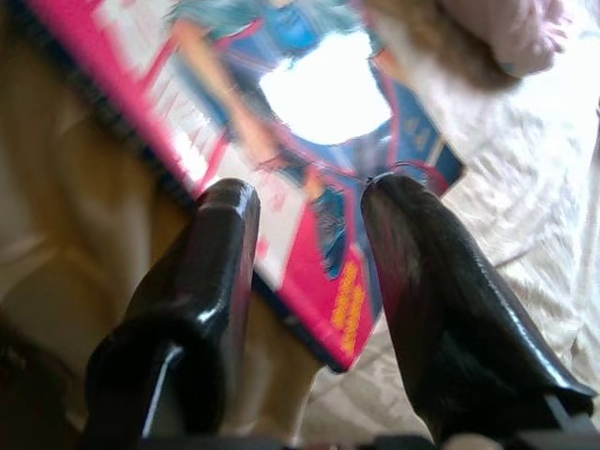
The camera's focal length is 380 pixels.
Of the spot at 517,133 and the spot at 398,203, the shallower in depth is the spot at 398,203.
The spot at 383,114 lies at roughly 8.6 in from the camera.
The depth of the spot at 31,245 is 4.4 in.
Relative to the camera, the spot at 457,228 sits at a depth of 2.7 in.
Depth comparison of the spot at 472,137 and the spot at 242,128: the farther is the spot at 472,137.
